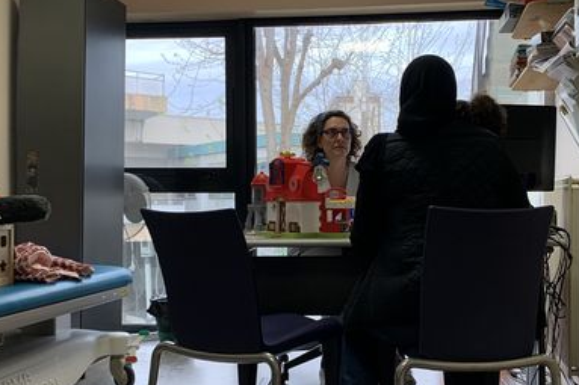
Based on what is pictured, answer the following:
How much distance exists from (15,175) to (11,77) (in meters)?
0.54

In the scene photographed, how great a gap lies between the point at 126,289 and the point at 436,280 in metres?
1.92

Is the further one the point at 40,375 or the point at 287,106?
the point at 287,106

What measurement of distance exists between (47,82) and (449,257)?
276cm

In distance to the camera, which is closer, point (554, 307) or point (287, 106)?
point (554, 307)

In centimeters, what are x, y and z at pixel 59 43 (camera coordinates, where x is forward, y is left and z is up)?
(366, 121, 79)

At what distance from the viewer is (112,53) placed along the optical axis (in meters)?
3.93

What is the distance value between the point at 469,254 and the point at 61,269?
1840 mm

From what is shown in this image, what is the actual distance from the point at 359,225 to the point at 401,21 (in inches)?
99.9

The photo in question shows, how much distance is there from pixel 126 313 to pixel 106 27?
1.86 meters

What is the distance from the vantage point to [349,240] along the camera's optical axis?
209 centimetres

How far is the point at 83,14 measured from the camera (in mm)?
3641

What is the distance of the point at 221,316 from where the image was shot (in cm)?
176

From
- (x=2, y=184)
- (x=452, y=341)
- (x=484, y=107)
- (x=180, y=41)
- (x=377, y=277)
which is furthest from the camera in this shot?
(x=180, y=41)

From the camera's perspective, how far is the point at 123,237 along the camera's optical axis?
4066mm

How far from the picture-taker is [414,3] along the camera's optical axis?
3.96 metres

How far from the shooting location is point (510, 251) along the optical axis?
5.14ft

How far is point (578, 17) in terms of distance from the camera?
2.35m

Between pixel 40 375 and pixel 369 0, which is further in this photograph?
pixel 369 0

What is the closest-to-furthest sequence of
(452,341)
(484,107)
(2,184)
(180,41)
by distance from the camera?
(452,341)
(484,107)
(2,184)
(180,41)

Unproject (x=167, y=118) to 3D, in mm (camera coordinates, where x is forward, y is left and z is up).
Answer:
(4458, 803, 487)

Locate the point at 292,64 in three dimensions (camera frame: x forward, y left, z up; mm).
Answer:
(4352, -25, 839)

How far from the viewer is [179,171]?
438cm
